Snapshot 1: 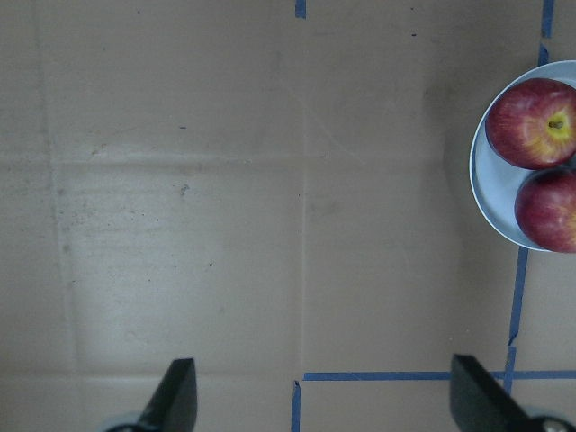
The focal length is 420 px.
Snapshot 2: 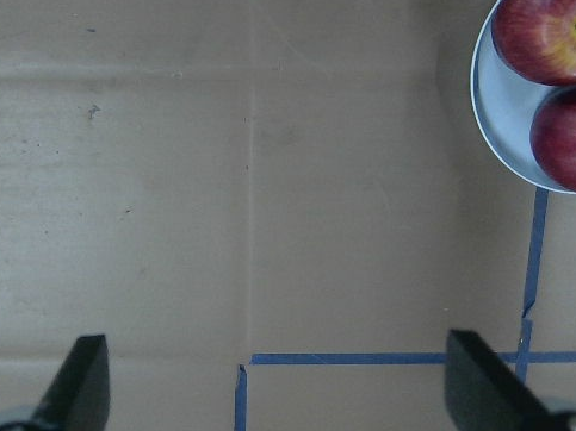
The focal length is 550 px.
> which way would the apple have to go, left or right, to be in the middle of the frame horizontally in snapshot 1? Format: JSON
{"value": "left"}
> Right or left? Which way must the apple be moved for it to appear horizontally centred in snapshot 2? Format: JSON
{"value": "left"}
